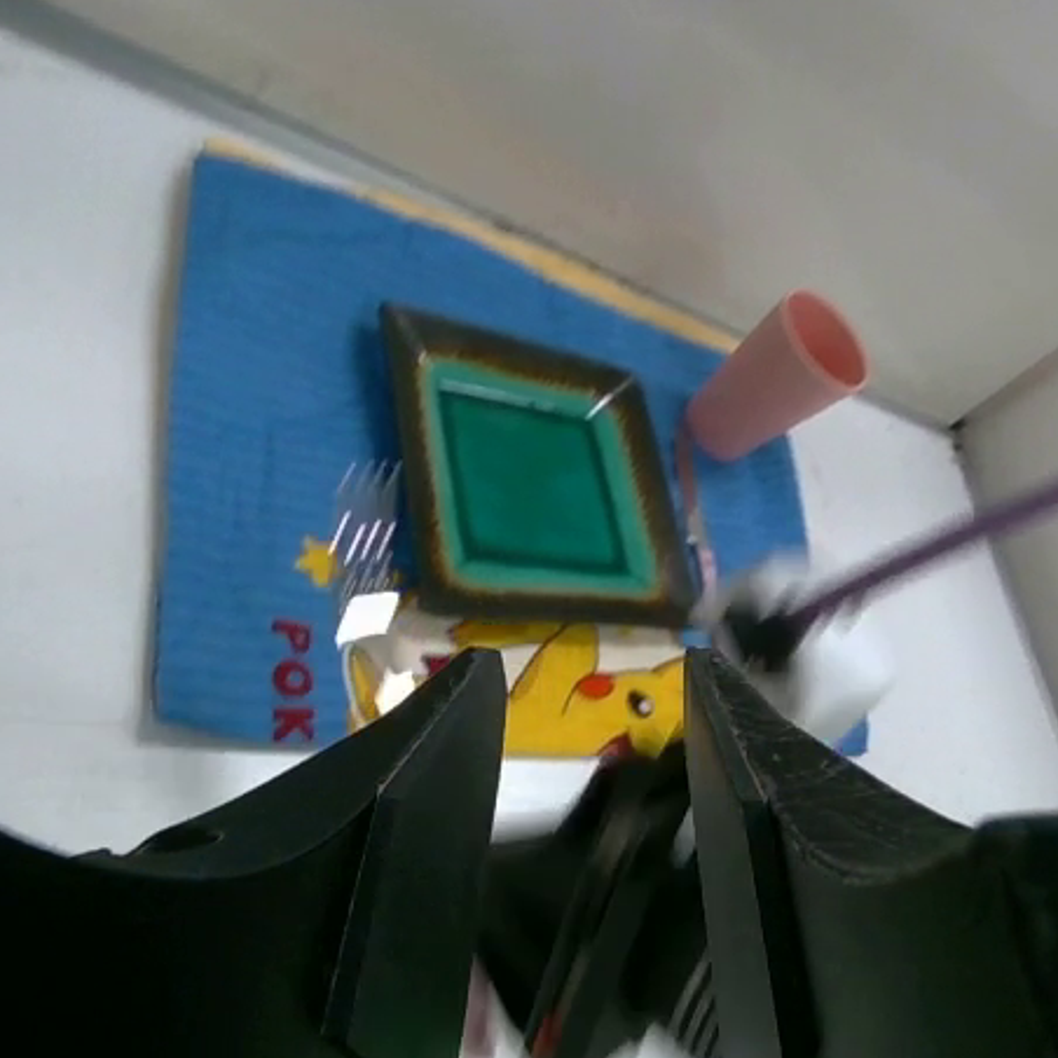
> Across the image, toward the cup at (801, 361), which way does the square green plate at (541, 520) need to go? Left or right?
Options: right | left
right
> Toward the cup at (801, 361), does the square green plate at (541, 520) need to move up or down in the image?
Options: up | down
up
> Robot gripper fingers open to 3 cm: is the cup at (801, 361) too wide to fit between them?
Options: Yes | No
Yes
